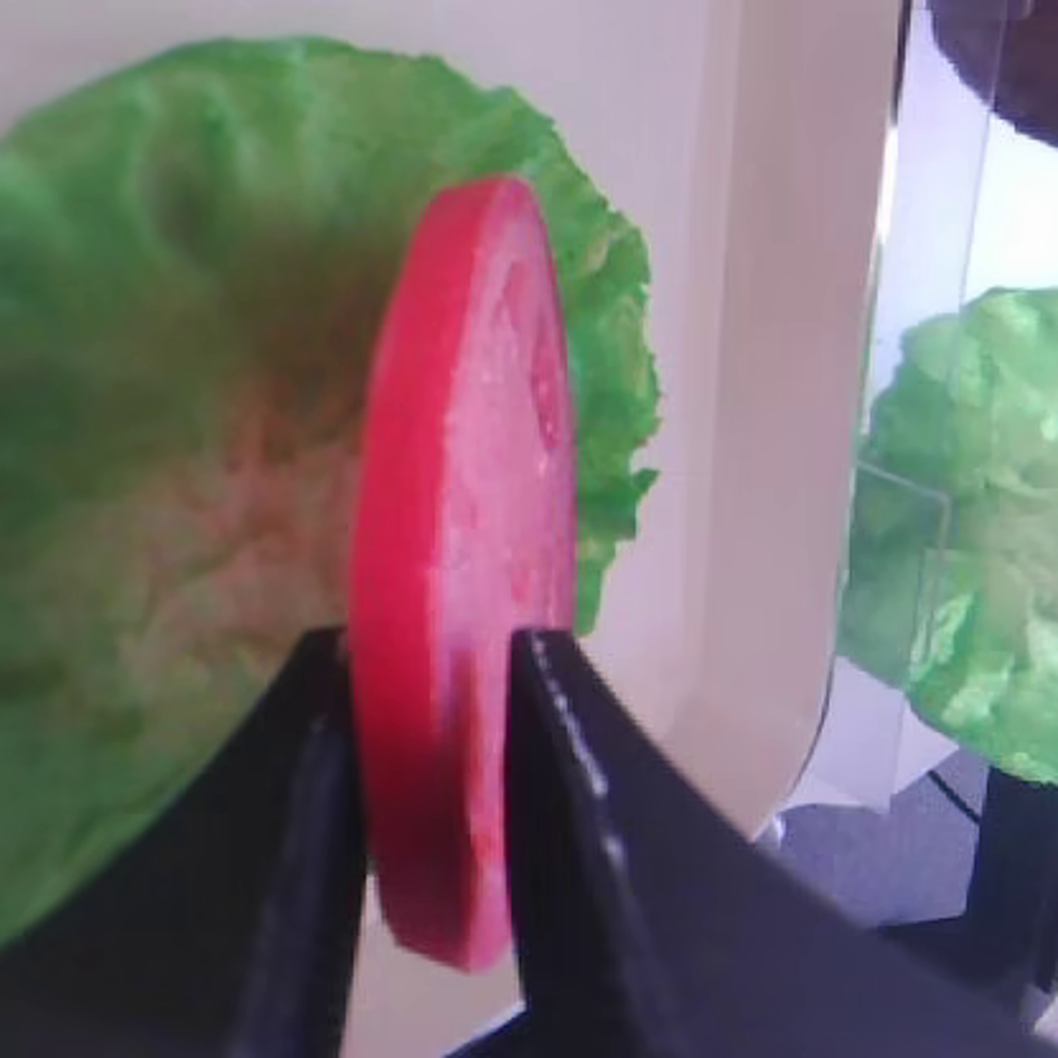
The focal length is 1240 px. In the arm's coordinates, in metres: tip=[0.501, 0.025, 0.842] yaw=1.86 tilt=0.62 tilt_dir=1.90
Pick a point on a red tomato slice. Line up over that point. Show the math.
Red tomato slice: at (466, 550)
Where the gripper would land: (250, 533)
Error right in the image ~ -0.006 m (measured parallel to the ground, though from here the point appears right of the landing spot)
Error up in the image ~ 0.021 m
Image right, in the arm's axes = (cos(yaw), sin(yaw)) = (cos(1.86), sin(1.86)) = (-0.285, 0.958)
Image up, in the arm's axes = (-sin(yaw), cos(yaw)) = (-0.958, -0.285)
Move = error right * image right + error up * image up = -0.006 * (-0.285, 0.958) + 0.021 * (-0.958, -0.285) = (-0.018, -0.012) m
Target = tip + move = (0.501, 0.025) + (-0.018, -0.012) = (0.483, 0.013) m
Distance to move = sqrt((-0.018)**2 + (-0.012)**2) = 0.022 m
Lined up already (within 0.02 m)? 0.022 >= 0.02, so no
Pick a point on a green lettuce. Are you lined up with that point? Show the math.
Green lettuce: at (77, 550)
Where the gripper would land: (250, 533)
Error right in the image ~ -0.020 m
Error up in the image ~ 0.005 m
Image right, in the arm's axes = (cos(yaw), sin(yaw)) = (cos(1.86), sin(1.86)) = (-0.285, 0.958)
Image up, in the arm's axes = (-sin(yaw), cos(yaw)) = (-0.958, -0.285)
Move = error right * image right + error up * image up = -0.020 * (-0.285, 0.958) + 0.005 * (-0.958, -0.285) = (0.001, -0.021) m
Target = tip + move = (0.501, 0.025) + (0.001, -0.021) = (0.502, 0.004) m
Distance to move = sqrt(0.001**2 + (-0.021)**2) = 0.021 m
Lined up (within 0.02 m)? 0.021 >= 0.02, so no
